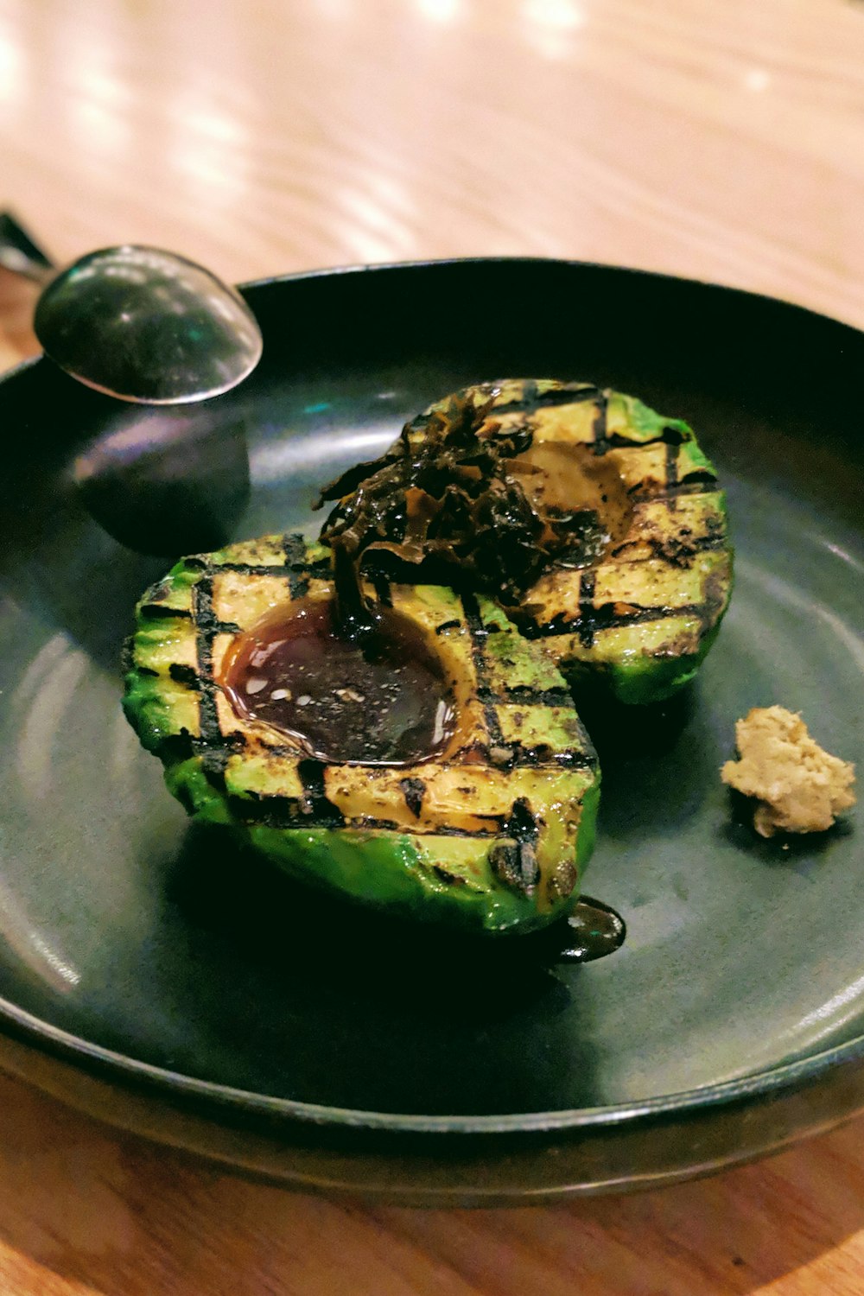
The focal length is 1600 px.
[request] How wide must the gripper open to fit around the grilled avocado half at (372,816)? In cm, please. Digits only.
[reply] 5.9
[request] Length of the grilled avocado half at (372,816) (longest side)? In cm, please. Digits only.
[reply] 9.2
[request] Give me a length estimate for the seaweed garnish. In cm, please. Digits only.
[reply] 6.0
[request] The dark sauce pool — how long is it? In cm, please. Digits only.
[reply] 4.5
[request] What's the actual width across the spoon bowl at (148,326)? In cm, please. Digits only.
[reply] 3.4
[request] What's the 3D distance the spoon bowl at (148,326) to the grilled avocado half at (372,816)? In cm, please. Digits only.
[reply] 14.2
